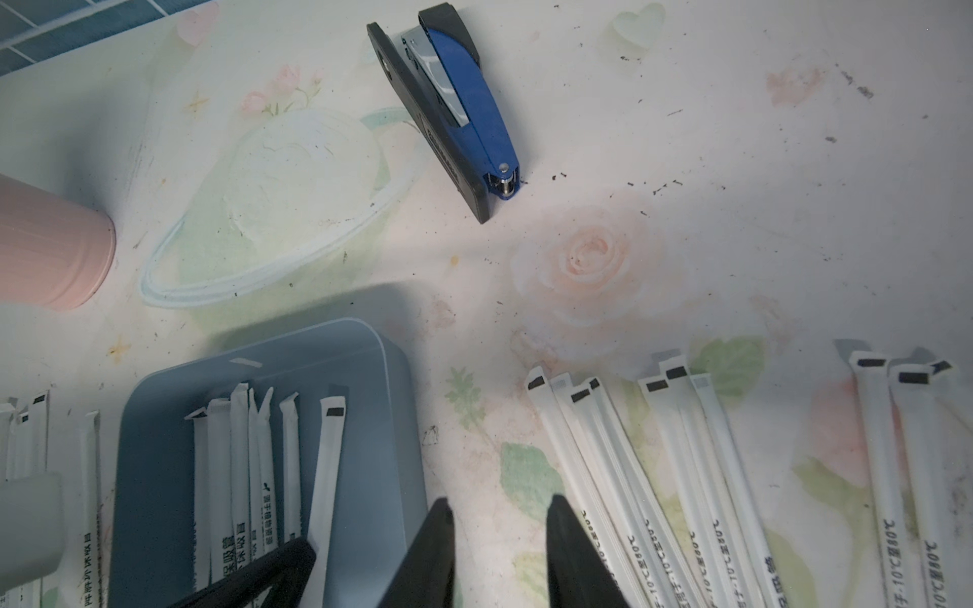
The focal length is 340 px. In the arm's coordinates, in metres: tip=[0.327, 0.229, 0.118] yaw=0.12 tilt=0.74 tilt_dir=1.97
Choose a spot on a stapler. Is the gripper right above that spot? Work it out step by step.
Stapler: at (431, 66)
Where the gripper would land: (537, 455)
Gap right in the picture ≈ -0.064 m
Gap up in the picture ≈ 0.239 m
Picture right, in the arm's axes = (cos(yaw), sin(yaw)) = (cos(0.12), sin(0.12)) = (0.993, 0.120)
Picture up, in the arm's axes = (-sin(yaw), cos(yaw)) = (-0.120, 0.993)
Move = gap right * picture right + gap up * picture up = -0.064 * (0.993, 0.120) + 0.239 * (-0.120, 0.993) = (-0.092, 0.230) m
Target = tip + move = (0.327, 0.229) + (-0.092, 0.230) = (0.235, 0.459) m
Distance to move = sqrt((-0.092)^2 + 0.230^2) = 0.248 m
Lined up (within 0.02 m)? 0.248 >= 0.02, so no
